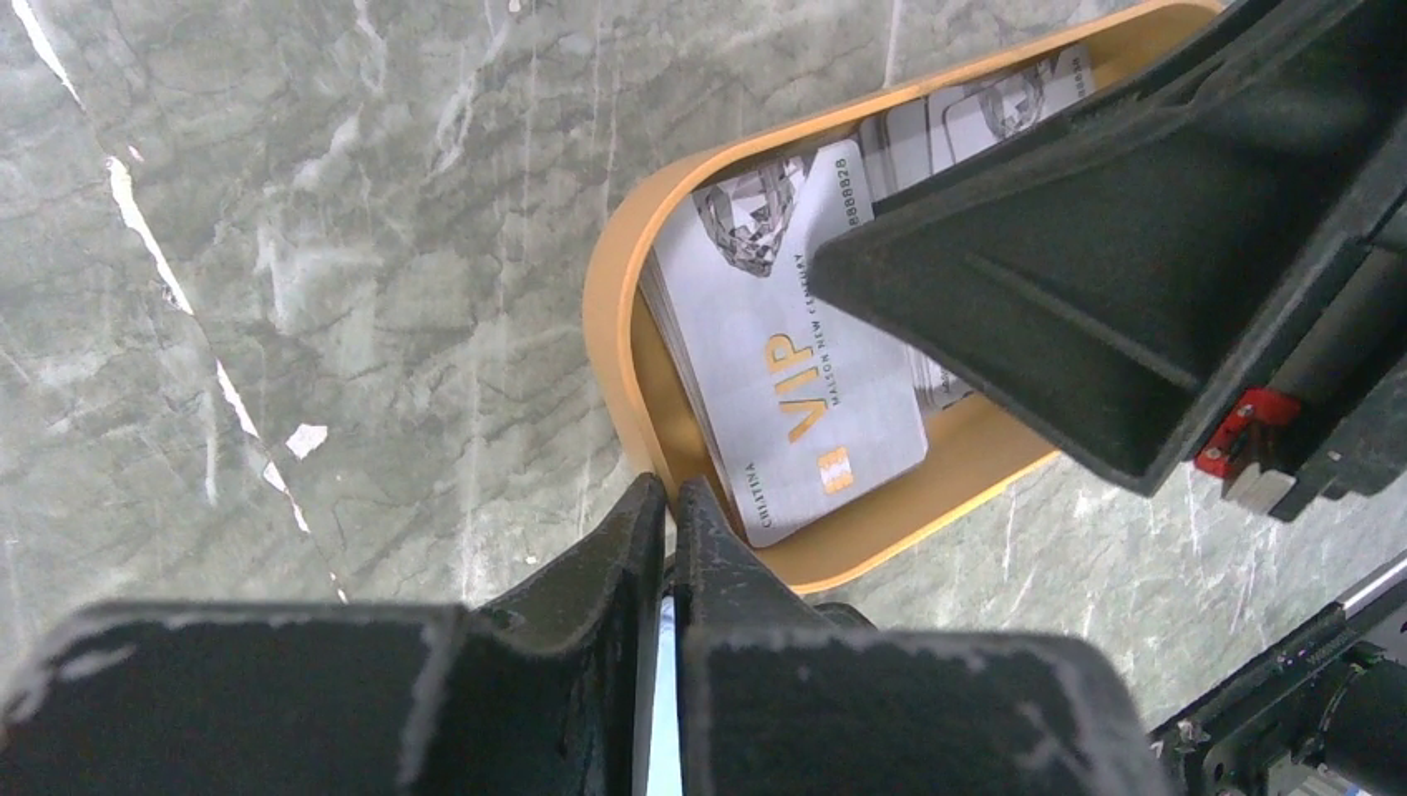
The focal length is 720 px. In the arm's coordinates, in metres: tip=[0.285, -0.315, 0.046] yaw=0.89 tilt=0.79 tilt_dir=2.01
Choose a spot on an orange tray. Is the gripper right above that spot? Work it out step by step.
Orange tray: at (984, 448)
Going straight down, the gripper lands at: (615, 441)
Offset right in the picture ≈ 0.101 m
Offset up in the picture ≈ -0.004 m
Picture right, in the arm's axes = (cos(yaw), sin(yaw)) = (cos(0.89), sin(0.89)) = (0.629, 0.777)
Picture up, in the arm's axes = (-sin(yaw), cos(yaw)) = (-0.777, 0.629)
Move = offset right · picture right + offset up · picture up = 0.101 · (0.629, 0.777) + (-0.004) · (-0.777, 0.629) = (0.067, 0.076) m
New position = tip + move = (0.285, -0.315) + (0.067, 0.076) = (0.352, -0.239) m
Length of the move = √(0.067² + 0.076²) = 0.101 m
Lined up (within 0.02 m)? 0.101 ≥ 0.02, so no
